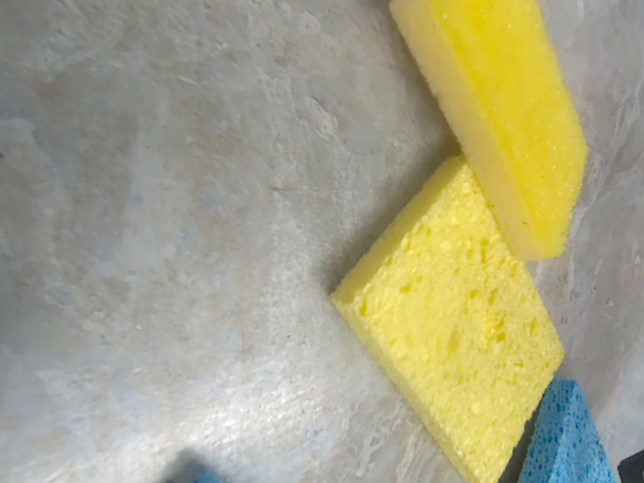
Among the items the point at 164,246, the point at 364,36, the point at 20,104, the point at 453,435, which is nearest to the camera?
the point at 20,104

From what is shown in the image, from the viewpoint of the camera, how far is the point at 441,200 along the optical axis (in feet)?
0.62

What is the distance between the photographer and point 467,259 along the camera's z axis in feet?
0.66

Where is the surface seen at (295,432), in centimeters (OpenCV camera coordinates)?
(-0.7, 6.1, 18.7)

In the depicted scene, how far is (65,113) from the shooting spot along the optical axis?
140 mm

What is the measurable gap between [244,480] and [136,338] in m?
0.06

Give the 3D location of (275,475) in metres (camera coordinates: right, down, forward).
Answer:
(-0.013, 0.073, 0.185)

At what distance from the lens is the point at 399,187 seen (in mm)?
199

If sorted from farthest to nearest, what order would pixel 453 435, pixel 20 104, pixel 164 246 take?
pixel 453 435, pixel 164 246, pixel 20 104

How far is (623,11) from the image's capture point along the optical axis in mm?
276

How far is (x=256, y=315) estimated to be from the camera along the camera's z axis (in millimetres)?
174

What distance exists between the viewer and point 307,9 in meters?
0.17

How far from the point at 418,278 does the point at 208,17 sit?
103 millimetres

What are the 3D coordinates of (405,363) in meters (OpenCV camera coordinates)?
(0.032, 0.042, 0.190)

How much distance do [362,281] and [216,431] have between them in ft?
0.20

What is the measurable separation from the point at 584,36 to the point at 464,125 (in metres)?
0.13

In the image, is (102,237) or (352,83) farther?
(352,83)

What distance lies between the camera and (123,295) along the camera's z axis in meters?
0.15

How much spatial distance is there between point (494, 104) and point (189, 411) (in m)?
0.13

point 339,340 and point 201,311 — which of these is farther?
point 339,340

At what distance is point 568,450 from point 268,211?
19.4cm

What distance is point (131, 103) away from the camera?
0.482ft

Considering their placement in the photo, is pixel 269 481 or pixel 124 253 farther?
pixel 269 481
